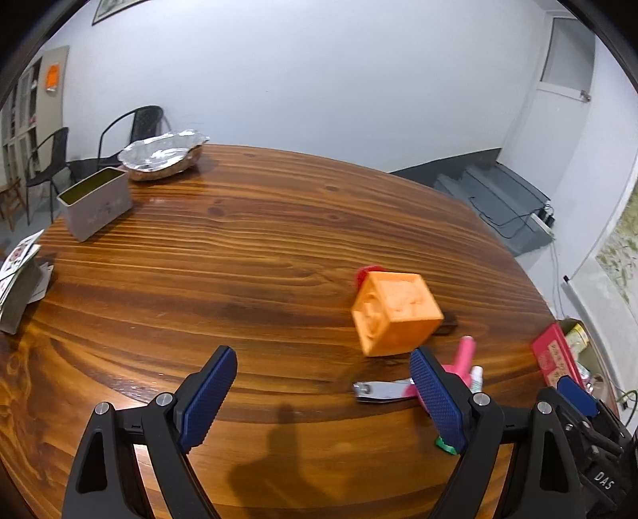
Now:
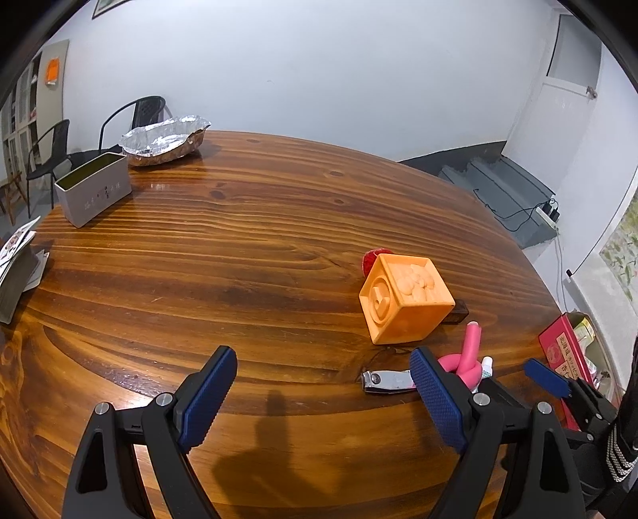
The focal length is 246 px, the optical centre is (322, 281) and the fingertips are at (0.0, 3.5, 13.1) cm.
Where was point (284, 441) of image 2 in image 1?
[281, 447]
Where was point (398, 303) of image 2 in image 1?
[388, 318]
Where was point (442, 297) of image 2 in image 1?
[430, 312]
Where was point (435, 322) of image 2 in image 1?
[424, 335]
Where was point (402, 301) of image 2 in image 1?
[392, 317]
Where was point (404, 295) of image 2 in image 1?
[394, 311]
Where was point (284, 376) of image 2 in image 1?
[281, 387]
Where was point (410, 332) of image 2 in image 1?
[400, 345]
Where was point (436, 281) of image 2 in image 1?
[424, 296]
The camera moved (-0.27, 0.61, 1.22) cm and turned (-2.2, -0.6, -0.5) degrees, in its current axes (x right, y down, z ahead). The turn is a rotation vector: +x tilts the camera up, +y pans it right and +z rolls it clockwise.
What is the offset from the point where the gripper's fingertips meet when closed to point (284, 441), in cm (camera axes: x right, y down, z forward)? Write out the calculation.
Match in image 1: (281, 447)
Lens distortion: too large to triangulate
Estimated depth ~ 12.9 cm
Right of the camera ~ -2.4 cm
Down from the camera ~ 10.0 cm
Offset = (right, down, depth) - fingertips = (-2.4, 10.0, 12.9) - (0.0, 3.5, 13.1) = (-2.4, 6.5, -0.2) cm
If I closed now, would that point be between the fingertips? no
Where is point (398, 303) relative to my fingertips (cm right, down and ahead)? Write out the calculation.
Match in image 1: (388, 318)
Lens distortion: small
With the camera's turn undone = (388, 318) rotated by (2.2, 0.6, 0.5) degrees = (390, 309)
Parallax in x = 390 - 398 = -8 px, too small to triangulate
Estimated depth ~ 16.4 cm
Right of the camera = (x - centre x) * depth / focal length = (398 - 322) * 16.4 / 246 = 5.1 cm
Down from the camera = (y - centre y) * depth / focal length = (303 - 281) * 16.4 / 246 = 1.5 cm
Offset = (right, down, depth) - fingertips = (5.1, 1.5, 16.4) - (0.0, 3.5, 13.1) = (5.1, -2.0, 3.3) cm
If I closed now, would that point be between the fingertips? no
